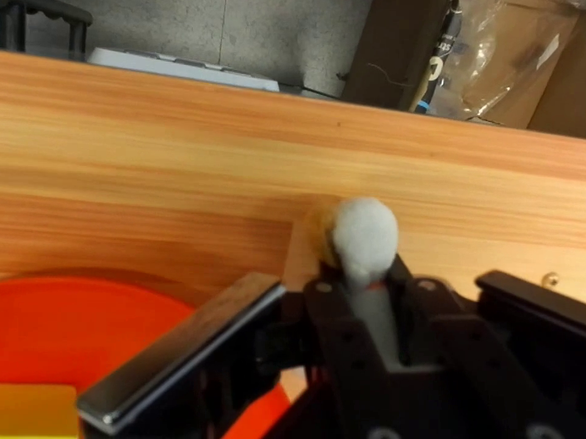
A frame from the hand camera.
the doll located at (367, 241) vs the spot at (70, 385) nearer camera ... doll located at (367, 241)
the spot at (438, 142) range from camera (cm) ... 18.0
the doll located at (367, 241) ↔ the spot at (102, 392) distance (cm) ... 9.0
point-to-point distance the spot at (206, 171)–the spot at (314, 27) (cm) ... 65.5
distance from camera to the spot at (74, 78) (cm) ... 15.0
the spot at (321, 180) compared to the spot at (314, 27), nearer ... spot at (321, 180)
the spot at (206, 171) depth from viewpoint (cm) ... 16.9
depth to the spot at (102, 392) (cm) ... 8.6
